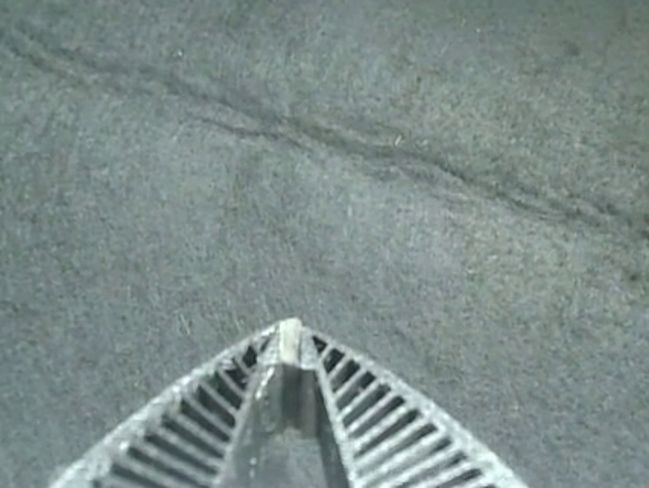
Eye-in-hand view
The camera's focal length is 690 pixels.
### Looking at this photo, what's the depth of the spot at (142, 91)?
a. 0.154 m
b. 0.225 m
b. 0.225 m

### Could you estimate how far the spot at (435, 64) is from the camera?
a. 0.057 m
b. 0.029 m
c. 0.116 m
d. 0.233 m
d. 0.233 m

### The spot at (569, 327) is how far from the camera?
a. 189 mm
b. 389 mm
a. 189 mm

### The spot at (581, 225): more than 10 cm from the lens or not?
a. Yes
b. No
a. Yes

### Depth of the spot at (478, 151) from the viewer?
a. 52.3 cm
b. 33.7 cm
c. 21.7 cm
c. 21.7 cm

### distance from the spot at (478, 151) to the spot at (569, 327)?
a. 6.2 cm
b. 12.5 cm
a. 6.2 cm

